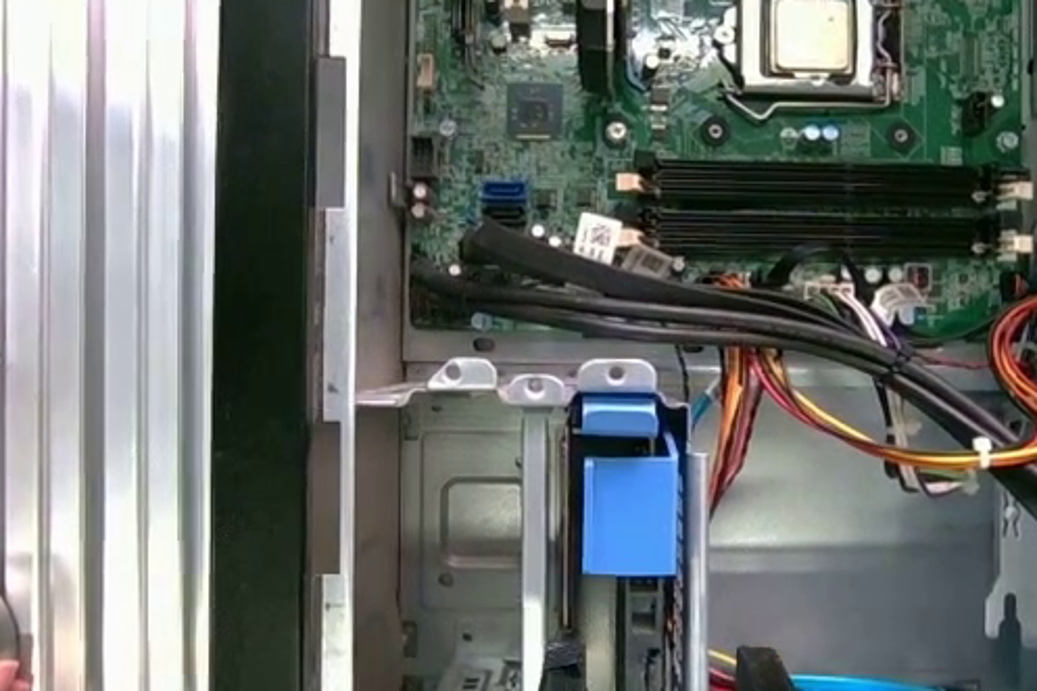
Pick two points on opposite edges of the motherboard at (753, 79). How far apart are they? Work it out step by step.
True size: about 24.3 cm
Edge pixels: (414, 69), (1020, 88)
Apparent size = sqrt((1020 - 414)^2 + (88 - 69)^2) = 606 px
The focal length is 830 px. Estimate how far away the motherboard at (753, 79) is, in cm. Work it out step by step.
Distance from the camera = focal length * true size / apparent size = 830 * 24.3 / 606 = 33.3 cm
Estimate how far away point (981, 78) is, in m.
0.333
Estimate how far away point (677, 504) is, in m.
0.188
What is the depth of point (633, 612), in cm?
19.1
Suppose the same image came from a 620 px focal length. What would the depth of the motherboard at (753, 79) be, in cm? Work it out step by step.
Distance from the camera = focal length * true size / apparent size = 620 * 24.3 / 606 = 24.9 cm
